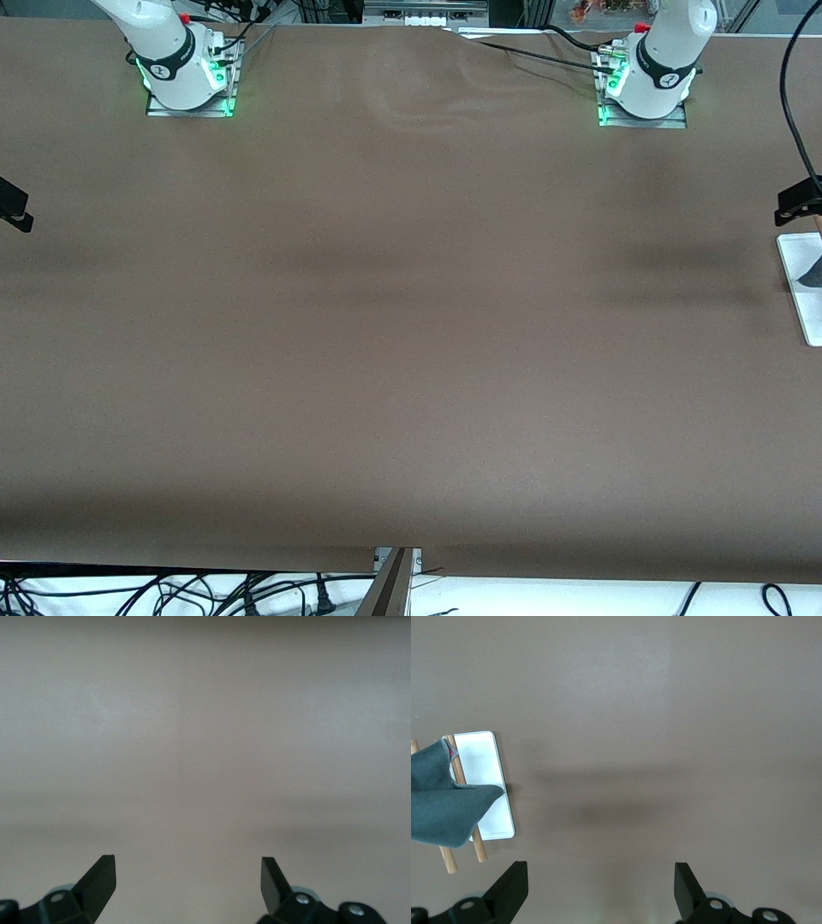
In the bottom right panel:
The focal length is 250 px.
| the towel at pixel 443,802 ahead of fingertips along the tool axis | 8.0 inches |
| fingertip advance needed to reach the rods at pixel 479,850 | 11.4 inches |
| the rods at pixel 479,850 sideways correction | Left: 9.9 inches |
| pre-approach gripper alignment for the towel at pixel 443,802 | Left: 9.8 inches, up: 0.0 inches |
